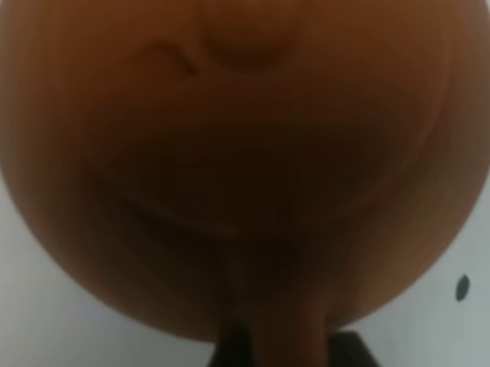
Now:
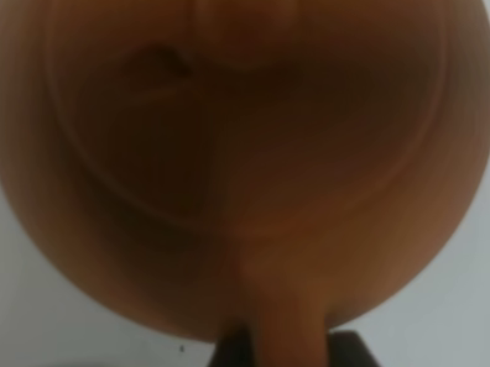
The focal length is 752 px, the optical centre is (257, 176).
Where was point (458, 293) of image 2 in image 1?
out of view
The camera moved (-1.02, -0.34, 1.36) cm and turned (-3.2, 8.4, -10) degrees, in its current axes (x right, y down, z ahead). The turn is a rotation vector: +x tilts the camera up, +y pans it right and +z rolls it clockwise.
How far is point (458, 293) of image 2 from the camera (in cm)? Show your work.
In image 1: out of view, so can't triangulate
Depth by eye ≈ 34.9 cm
